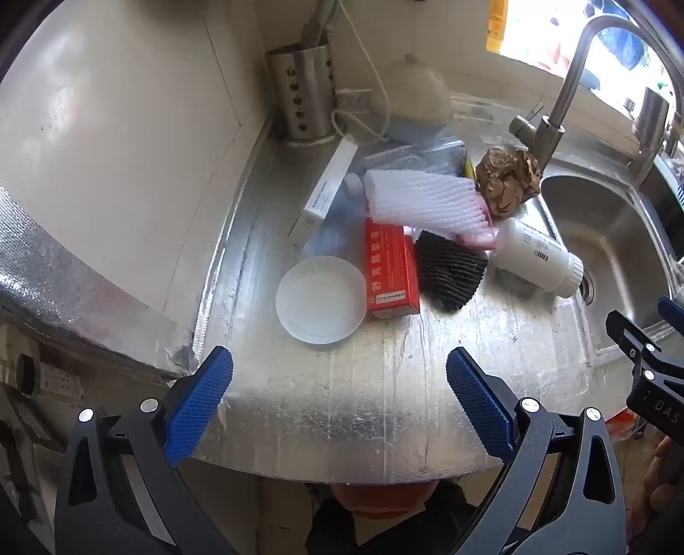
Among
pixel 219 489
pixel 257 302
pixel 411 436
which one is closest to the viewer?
pixel 411 436

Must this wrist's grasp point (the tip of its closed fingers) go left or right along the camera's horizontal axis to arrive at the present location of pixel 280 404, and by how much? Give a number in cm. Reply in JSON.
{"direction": "left", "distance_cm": 5.4}

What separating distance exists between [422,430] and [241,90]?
44.6 centimetres

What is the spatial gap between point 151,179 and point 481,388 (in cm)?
23.2

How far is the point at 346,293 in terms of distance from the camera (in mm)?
265

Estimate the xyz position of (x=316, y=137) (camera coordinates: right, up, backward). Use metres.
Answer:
(-0.038, 0.235, -0.388)

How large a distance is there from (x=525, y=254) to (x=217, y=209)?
1.050 ft

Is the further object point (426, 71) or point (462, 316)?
point (426, 71)

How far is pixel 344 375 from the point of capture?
0.229m

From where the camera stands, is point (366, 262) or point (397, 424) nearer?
point (397, 424)

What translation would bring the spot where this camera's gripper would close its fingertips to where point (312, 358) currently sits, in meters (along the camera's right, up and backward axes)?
(-0.025, -0.039, -0.109)

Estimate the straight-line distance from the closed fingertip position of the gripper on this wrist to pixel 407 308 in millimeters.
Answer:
105

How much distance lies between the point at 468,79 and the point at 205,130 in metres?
0.469

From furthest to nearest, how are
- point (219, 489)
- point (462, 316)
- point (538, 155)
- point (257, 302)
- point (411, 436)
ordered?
point (219, 489), point (538, 155), point (257, 302), point (462, 316), point (411, 436)

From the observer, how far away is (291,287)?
10.68 inches

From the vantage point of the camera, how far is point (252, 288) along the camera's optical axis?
0.914 feet

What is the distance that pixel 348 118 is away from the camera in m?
0.425

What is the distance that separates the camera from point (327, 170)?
26.4cm

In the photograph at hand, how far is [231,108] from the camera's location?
0.253 m

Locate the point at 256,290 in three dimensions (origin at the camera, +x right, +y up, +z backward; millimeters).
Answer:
(-90, -11, -278)

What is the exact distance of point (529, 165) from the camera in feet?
0.773

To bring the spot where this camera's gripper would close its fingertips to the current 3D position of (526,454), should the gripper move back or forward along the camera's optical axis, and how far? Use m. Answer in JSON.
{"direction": "back", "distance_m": 0.086}

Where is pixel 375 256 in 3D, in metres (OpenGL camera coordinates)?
(0.034, 0.022, -0.247)

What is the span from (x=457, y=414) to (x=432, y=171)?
0.932 feet

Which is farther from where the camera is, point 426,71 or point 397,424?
point 426,71

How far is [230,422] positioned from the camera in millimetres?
214

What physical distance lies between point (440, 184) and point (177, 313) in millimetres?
282
